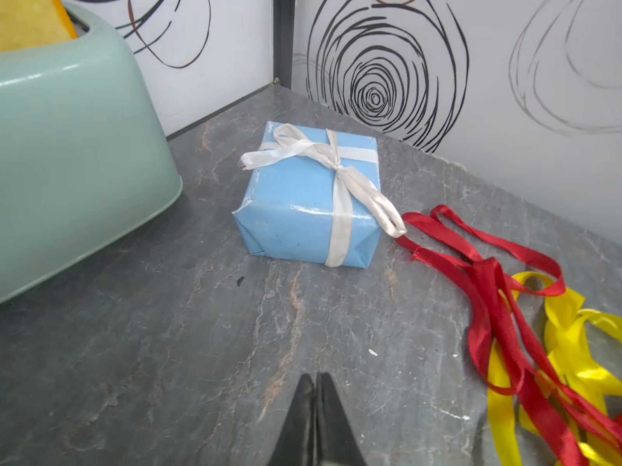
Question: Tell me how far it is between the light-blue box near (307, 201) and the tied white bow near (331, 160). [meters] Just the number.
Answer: 0.056

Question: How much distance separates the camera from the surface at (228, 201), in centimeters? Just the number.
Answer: 33.7

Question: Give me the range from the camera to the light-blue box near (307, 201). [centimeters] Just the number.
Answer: 24.1

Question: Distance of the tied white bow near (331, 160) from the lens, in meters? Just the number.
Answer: 0.268

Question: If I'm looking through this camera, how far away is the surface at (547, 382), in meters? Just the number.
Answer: 0.230

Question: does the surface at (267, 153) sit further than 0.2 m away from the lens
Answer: yep

